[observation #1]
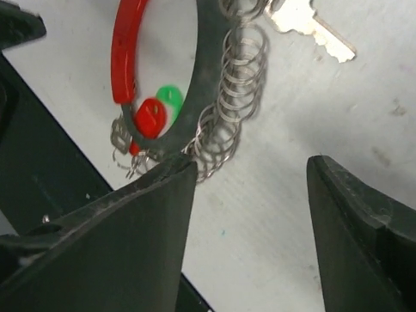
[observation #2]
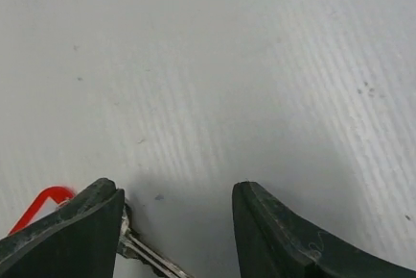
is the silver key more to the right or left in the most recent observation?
left
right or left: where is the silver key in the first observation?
right
